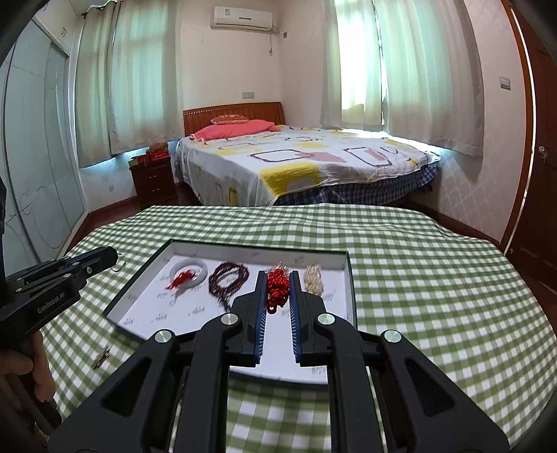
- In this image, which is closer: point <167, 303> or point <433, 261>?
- point <167, 303>
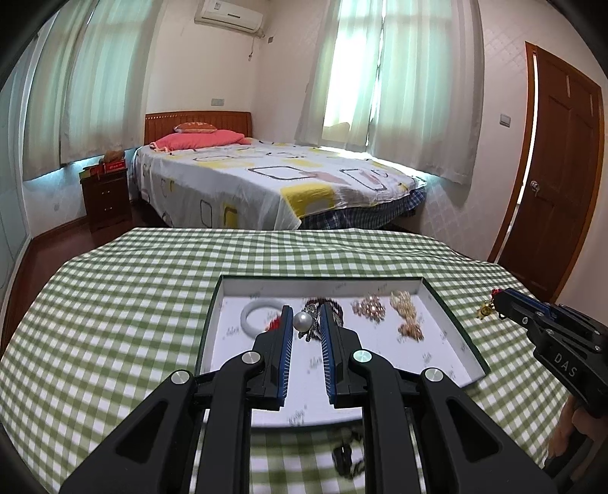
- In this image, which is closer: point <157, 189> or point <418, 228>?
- point <157, 189>
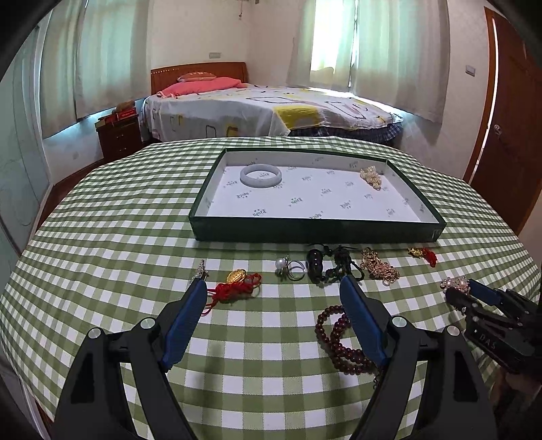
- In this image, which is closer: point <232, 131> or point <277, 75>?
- point <232, 131>
